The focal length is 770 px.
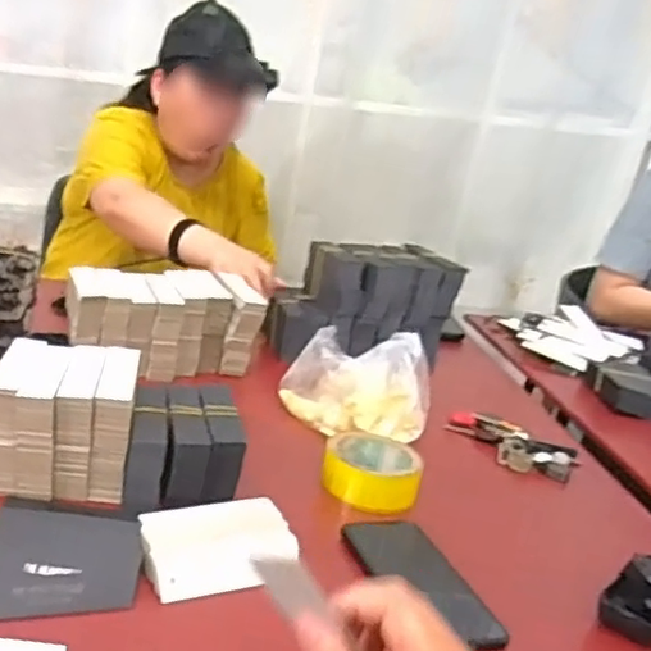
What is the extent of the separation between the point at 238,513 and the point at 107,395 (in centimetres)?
15.8

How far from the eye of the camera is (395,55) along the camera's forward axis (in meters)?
1.981

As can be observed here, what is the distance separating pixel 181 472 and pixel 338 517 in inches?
6.89

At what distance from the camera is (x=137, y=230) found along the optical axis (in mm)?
1354

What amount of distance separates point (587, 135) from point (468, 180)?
279 millimetres

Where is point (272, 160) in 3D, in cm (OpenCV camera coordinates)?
(-14.8, -39.6, 197.8)

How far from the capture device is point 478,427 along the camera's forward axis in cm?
97.6

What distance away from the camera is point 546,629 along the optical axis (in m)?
0.865

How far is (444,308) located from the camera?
45.20 inches

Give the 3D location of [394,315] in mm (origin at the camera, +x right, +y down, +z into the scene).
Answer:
(86, -7, 1130)

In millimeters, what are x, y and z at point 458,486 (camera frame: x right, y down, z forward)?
(153, 201, 968)

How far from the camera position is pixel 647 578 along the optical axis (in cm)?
66.7

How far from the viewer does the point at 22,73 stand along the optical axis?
177.9 centimetres

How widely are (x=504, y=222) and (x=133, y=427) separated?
162.5 centimetres

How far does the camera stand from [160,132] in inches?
58.04

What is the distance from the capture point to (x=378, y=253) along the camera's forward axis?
46.46 inches
